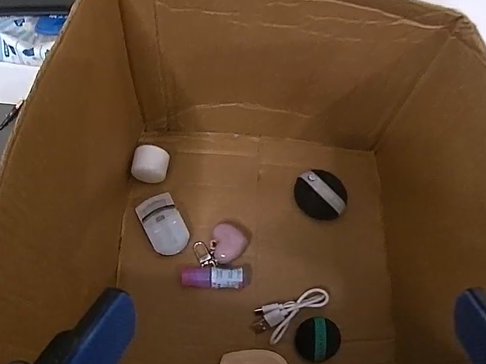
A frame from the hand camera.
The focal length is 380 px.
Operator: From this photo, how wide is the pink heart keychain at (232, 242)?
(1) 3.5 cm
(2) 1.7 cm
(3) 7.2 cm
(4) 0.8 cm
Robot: (1)
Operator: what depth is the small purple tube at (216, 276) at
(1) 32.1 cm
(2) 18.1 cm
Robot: (1)
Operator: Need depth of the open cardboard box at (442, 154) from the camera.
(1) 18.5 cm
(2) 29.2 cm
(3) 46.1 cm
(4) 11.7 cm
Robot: (2)
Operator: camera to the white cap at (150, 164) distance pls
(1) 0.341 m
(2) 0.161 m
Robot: (1)
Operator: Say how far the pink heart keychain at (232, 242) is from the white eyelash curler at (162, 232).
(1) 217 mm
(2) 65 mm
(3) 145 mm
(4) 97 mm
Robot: (2)
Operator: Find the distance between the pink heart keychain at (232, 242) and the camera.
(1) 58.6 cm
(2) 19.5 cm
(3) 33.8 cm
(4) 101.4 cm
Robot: (3)
